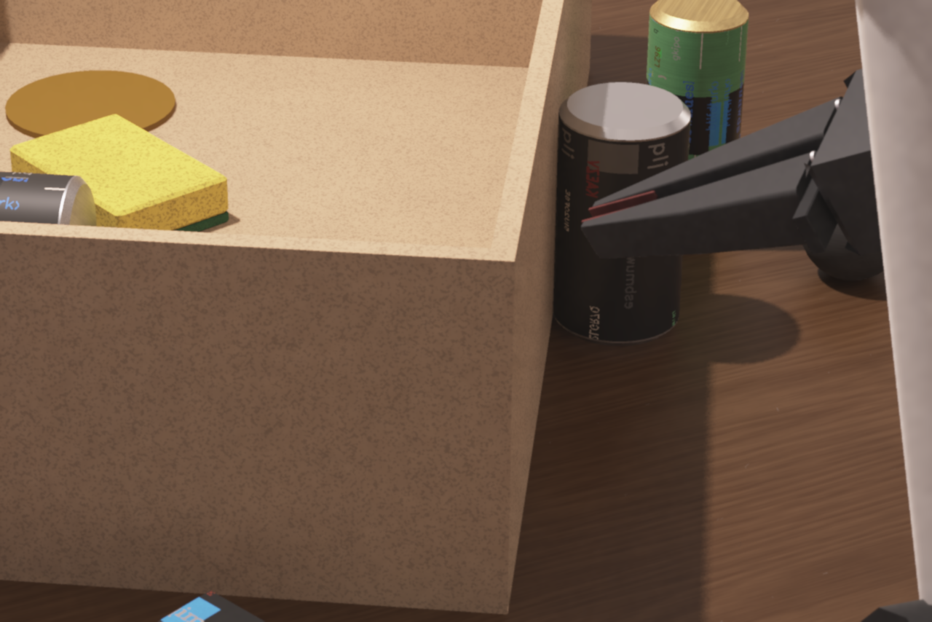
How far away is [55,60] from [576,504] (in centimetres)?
60.2

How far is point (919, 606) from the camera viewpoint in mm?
620

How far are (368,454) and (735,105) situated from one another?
1.281 feet

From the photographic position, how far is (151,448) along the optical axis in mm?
977

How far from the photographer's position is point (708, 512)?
3.507 feet

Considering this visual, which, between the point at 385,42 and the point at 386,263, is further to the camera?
the point at 385,42

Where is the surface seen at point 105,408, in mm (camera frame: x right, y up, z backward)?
(-149, -41, -970)

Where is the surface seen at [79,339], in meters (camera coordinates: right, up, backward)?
(-0.158, -0.012, -0.956)

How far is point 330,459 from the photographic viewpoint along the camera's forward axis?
0.971 metres

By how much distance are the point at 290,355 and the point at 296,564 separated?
10.3 cm

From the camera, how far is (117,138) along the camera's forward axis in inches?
53.02

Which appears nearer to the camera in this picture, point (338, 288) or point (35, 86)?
point (338, 288)

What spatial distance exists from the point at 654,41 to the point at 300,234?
225 millimetres

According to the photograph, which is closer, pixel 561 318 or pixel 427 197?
pixel 561 318

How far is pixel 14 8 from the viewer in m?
1.533

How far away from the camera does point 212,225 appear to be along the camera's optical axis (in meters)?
1.310

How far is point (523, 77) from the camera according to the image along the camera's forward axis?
150.1 centimetres
